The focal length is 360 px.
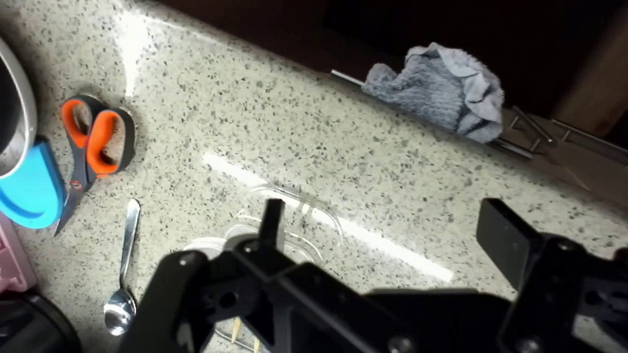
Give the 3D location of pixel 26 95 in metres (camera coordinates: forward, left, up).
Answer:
(0.317, 0.255, 0.072)

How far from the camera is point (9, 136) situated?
0.325 metres

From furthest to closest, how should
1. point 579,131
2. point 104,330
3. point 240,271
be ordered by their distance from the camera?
1. point 579,131
2. point 104,330
3. point 240,271

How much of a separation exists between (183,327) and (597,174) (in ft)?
1.740

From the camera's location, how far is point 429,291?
9.8 cm

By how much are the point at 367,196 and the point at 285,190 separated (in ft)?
0.229

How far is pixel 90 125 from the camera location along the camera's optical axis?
31.6 cm

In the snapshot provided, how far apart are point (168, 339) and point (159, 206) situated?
29.9 cm

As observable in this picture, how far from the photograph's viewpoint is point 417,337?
0.071 m

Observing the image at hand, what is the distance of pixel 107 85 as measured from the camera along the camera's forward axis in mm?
316

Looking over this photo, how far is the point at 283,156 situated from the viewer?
298 millimetres

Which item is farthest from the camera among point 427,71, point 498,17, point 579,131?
point 498,17

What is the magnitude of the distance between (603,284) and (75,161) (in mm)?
397

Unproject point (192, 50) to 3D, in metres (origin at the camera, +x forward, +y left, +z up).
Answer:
(0.285, 0.098, 0.101)

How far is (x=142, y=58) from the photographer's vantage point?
11.74 inches

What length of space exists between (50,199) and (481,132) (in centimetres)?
43.0

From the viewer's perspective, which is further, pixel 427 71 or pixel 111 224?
pixel 111 224

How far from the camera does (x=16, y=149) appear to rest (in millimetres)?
336

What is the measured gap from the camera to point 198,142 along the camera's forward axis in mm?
314

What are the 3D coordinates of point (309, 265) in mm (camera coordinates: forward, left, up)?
(97, 2, -24)

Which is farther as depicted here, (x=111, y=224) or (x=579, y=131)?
(x=579, y=131)

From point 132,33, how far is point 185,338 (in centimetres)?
28.7

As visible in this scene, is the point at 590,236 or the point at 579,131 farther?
the point at 579,131
